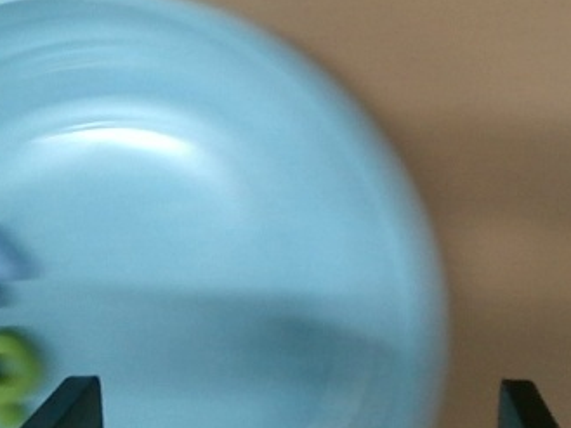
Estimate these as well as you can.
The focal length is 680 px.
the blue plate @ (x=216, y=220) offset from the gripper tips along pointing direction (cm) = 5.2
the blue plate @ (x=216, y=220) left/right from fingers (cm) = 3.0 left
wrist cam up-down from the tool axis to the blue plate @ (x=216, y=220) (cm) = 4.0 up
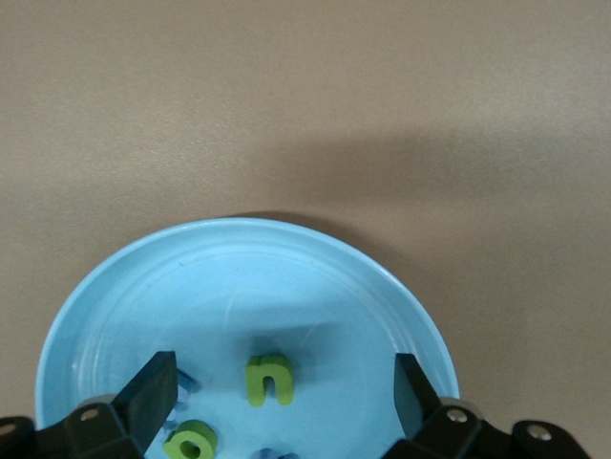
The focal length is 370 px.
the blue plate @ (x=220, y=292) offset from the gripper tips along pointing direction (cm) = 2.3
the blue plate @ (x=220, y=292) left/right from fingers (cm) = 3.4 left
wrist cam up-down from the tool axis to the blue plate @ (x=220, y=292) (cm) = 3.1 up
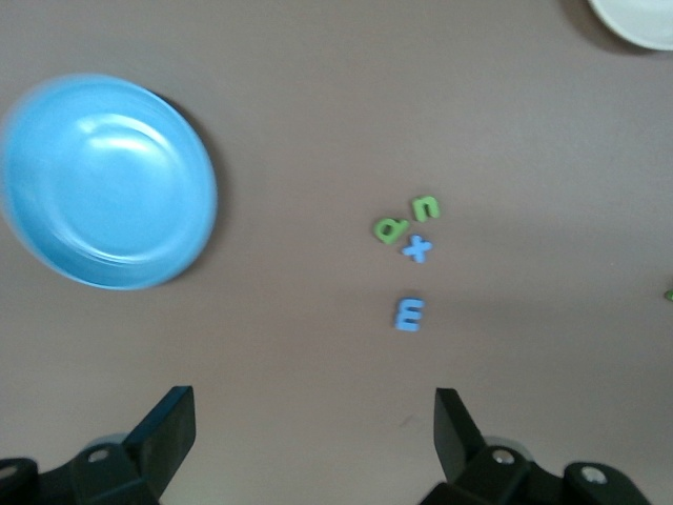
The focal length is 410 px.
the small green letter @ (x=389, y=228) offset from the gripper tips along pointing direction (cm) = 27.2
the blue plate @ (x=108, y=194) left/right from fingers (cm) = 22.0 left
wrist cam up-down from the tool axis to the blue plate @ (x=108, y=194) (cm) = 10.4 up
